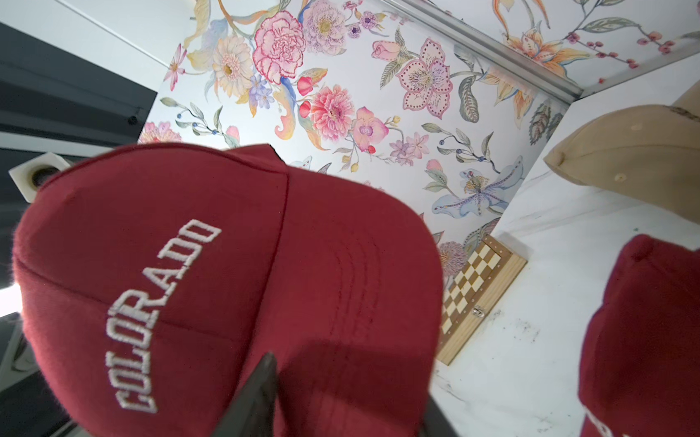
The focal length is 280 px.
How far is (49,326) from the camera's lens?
101 mm

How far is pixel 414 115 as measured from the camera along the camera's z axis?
716 millimetres

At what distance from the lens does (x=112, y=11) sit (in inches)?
53.32

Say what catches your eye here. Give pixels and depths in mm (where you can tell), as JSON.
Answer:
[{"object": "tan cap", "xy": [654, 146], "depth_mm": 287}, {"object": "brim", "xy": [352, 318]}, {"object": "checkered wooden board", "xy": [481, 288], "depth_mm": 534}]

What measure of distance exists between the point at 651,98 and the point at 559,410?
434 mm

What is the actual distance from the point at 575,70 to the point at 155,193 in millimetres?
802

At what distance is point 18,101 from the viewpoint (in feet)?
5.970

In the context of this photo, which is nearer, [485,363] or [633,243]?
[633,243]

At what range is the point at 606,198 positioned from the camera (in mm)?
416

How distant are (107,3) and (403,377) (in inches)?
80.78

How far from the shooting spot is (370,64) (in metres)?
0.710

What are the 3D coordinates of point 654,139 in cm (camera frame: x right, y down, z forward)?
(29.6, -7.2, 29.0)

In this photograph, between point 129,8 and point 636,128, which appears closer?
point 636,128

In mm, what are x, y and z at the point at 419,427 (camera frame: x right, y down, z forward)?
(17, 47, 69)

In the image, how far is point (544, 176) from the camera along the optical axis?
582mm

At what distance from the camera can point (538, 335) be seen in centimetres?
40.6

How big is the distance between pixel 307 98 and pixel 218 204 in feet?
2.250

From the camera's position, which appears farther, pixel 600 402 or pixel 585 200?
pixel 585 200
